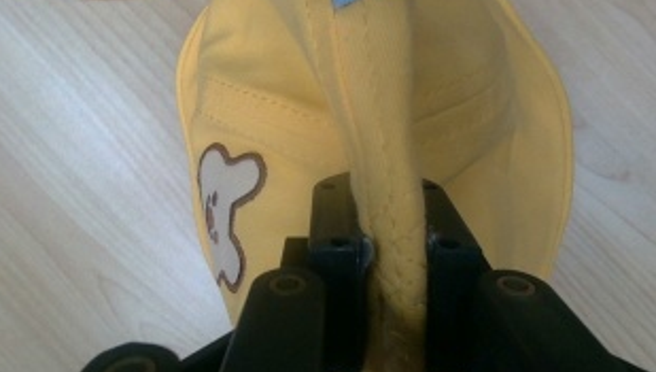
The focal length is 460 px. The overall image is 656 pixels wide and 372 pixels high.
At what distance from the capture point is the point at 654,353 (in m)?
0.228

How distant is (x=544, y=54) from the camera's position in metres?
0.217

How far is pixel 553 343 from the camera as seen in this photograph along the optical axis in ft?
0.193

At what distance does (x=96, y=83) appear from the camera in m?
0.222

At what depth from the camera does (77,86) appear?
22.2 cm

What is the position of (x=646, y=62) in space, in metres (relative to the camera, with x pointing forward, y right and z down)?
(0.220, 0.153, -0.059)

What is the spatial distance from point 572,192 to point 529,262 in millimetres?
40

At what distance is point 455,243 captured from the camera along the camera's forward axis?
0.081m

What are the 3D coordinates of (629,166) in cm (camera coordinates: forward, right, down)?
(22.3, 14.6, -0.9)

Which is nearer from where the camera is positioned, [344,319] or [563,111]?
[344,319]

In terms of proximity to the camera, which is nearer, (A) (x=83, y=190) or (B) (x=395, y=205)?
(B) (x=395, y=205)

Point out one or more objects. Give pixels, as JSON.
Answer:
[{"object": "yellow hat", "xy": [272, 107]}]

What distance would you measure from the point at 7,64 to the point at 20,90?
1.3 centimetres

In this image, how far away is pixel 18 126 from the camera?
8.77 inches

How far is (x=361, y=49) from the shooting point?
0.083 m

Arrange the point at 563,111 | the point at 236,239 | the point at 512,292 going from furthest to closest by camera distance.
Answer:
the point at 563,111, the point at 236,239, the point at 512,292

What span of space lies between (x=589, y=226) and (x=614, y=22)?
9.8 centimetres

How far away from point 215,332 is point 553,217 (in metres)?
0.173
